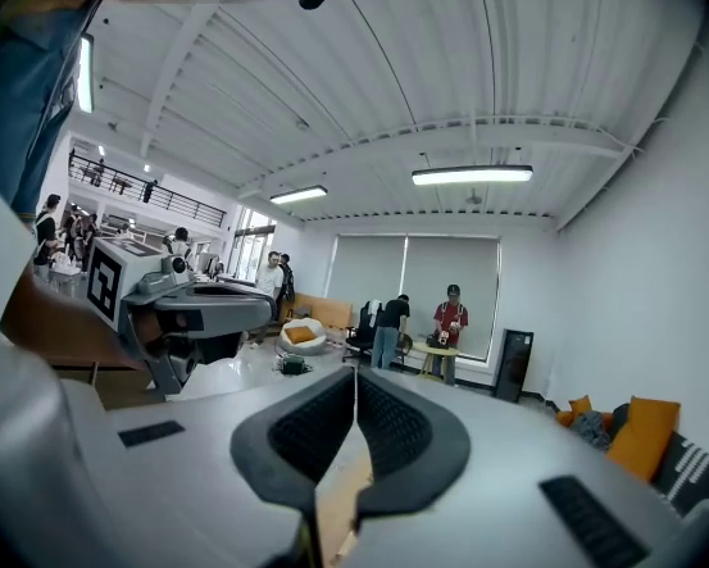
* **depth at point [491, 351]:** 101 in
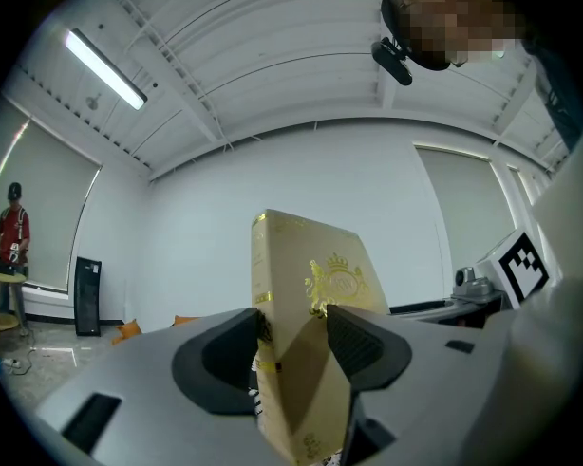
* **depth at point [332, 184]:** 42 in
